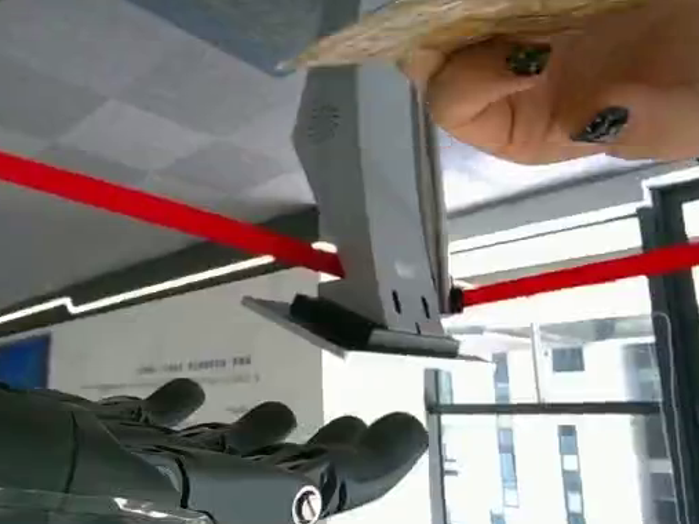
1. The spot at pixel x=472, y=251 is less than 20ft from camera, true? Reply YES or NO.
YES.
2. Distance from camera: which is greater, the spot at pixel x=590, y=253 or the spot at pixel x=156, y=167?
The spot at pixel x=590, y=253.
3. How far is the spot at pixel x=93, y=44 from me, looking through this camera?
Roughly 6.1ft.
